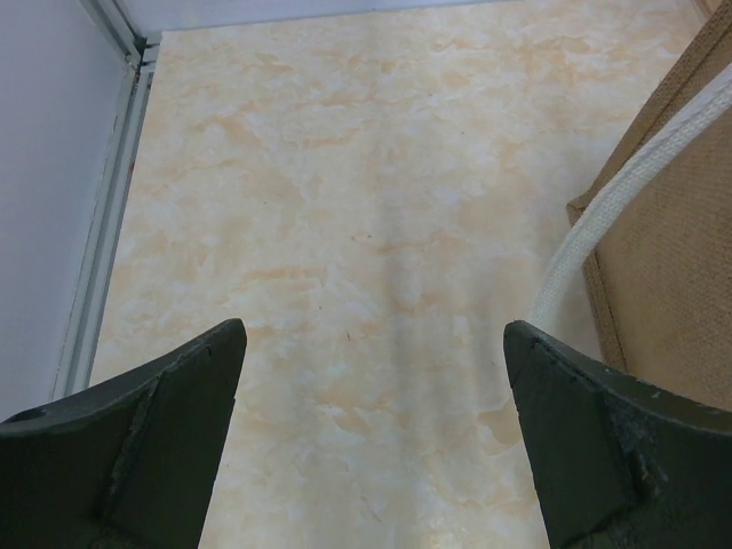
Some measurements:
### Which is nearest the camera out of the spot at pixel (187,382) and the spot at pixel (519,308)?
the spot at pixel (187,382)

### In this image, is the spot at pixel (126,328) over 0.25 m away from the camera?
yes

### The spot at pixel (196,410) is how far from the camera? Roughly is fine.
about 0.11 m

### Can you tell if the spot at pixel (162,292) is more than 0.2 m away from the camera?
yes

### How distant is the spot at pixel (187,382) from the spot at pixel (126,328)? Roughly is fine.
about 0.31 m

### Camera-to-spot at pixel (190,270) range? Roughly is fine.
about 0.39 m

